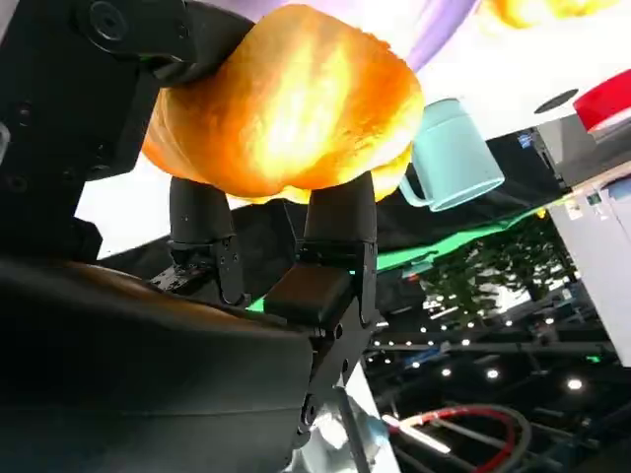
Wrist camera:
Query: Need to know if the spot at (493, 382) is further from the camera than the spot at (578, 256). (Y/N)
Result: Y
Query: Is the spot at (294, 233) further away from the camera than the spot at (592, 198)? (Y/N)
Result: N
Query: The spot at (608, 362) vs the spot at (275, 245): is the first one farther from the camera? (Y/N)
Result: Y
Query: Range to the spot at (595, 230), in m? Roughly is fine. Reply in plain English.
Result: Around 2.1 m.
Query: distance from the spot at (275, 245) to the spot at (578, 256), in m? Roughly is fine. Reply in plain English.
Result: 2.2 m
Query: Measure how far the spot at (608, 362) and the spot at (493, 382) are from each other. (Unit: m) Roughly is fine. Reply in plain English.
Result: Straight line: 1.3 m.
